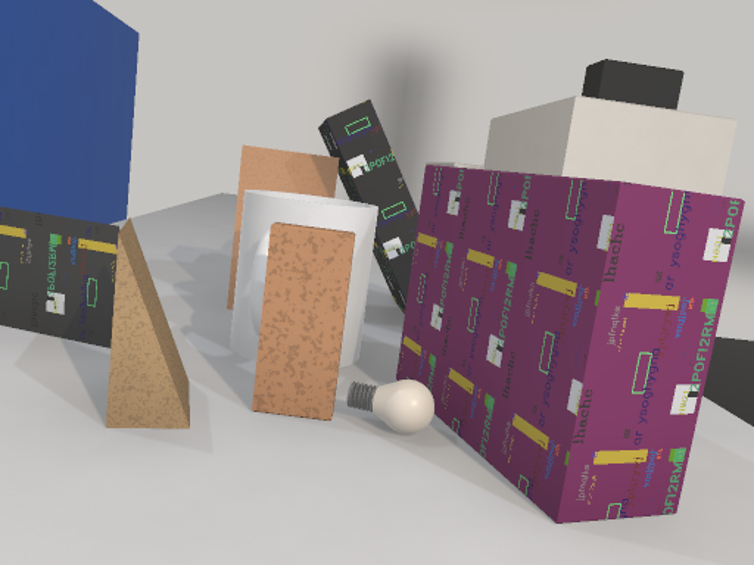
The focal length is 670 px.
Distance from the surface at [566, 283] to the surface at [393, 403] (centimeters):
9.2
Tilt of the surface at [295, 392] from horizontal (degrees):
90
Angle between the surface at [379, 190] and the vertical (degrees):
0
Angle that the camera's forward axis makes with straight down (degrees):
81
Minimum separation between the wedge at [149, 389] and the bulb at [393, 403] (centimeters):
6.7
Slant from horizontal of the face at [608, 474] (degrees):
90
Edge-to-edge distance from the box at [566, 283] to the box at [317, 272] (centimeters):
5.0
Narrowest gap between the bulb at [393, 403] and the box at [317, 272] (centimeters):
0.5
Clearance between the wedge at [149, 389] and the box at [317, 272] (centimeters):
2.6
